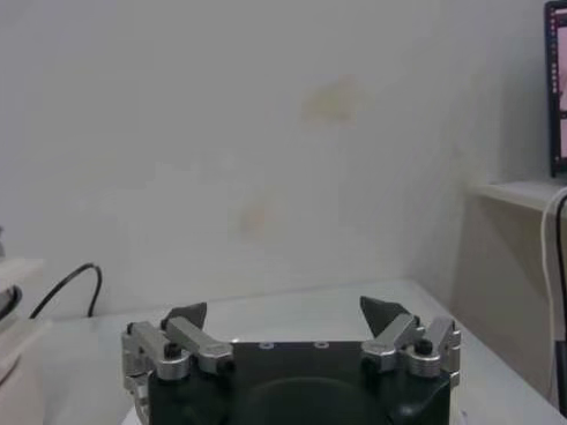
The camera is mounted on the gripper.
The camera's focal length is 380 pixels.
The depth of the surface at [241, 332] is 22 in.
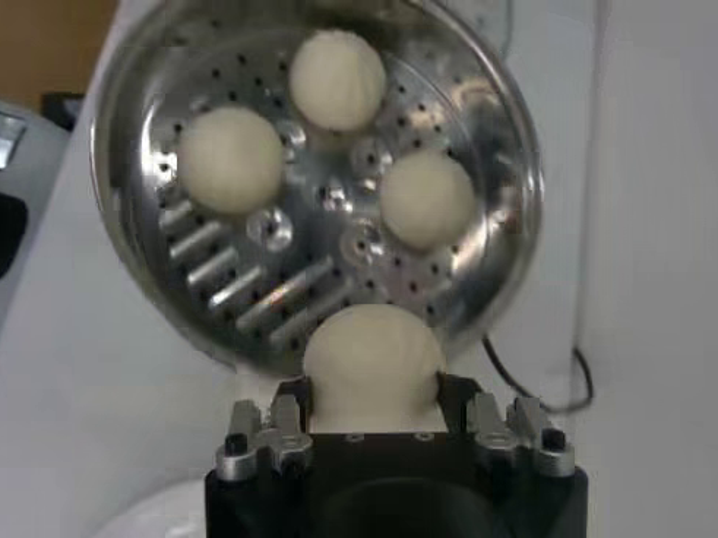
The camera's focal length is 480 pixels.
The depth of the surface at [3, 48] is 48 in.
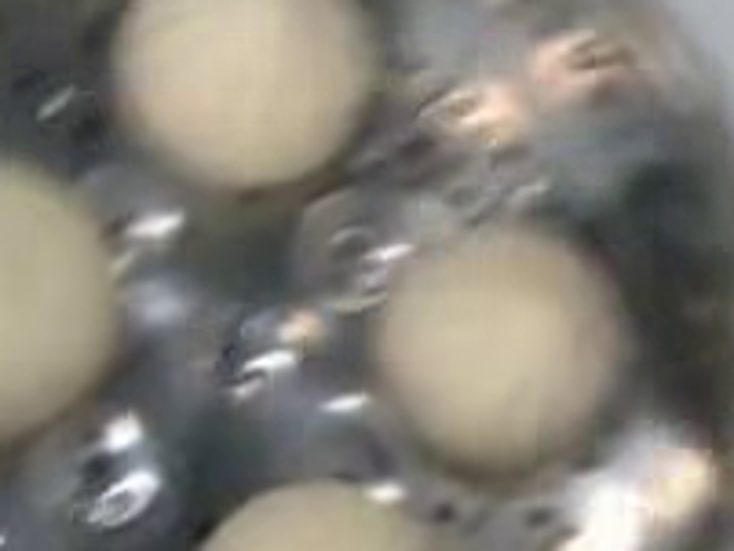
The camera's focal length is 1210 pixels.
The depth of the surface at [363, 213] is 15 in.
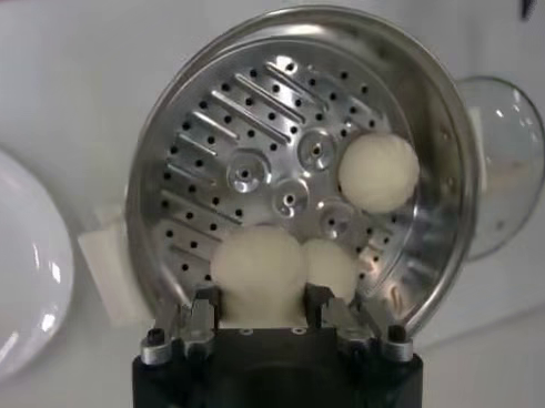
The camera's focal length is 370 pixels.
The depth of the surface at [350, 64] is 14 in.
